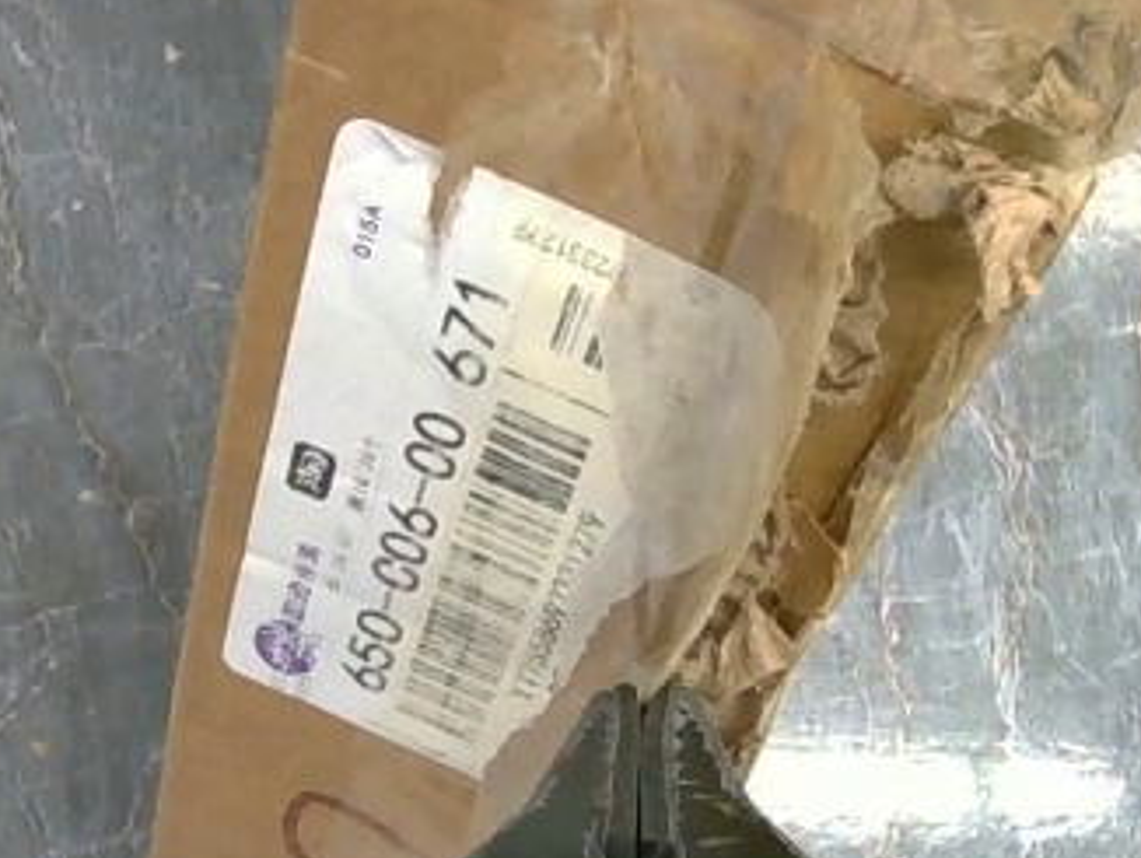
the white label broader than 3 cm
Yes or no?
Yes
So how far away from us is the white label in this picture? Give it in centimeters. No need to be exact.
Roughly 15 cm
